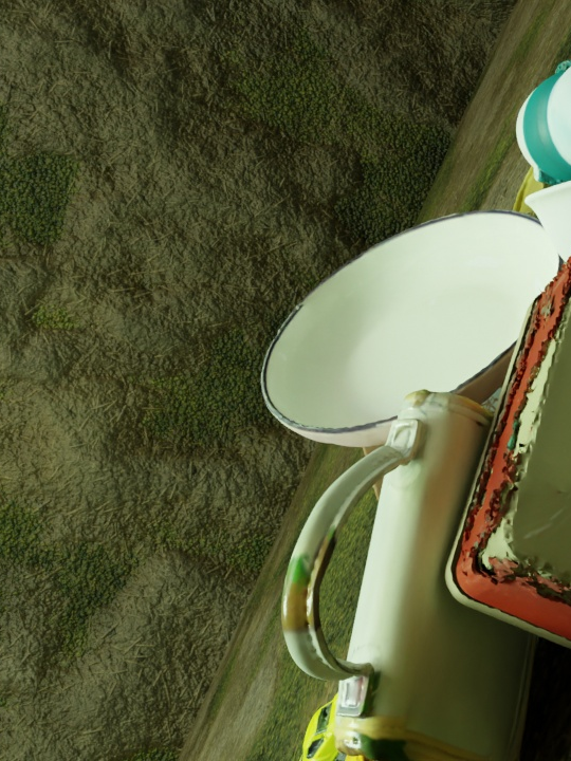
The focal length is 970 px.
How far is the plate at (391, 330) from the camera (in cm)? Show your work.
Edges: (261, 393), (558, 263)
True size: about 19.0 cm
Size in the image = sqrt((558 - 261)^2 + (393 - 263)^2) = 324 px
Distance from the camera = focal length * true size / size in the image = 970 * 19.0 / 324 = 56.9 cm
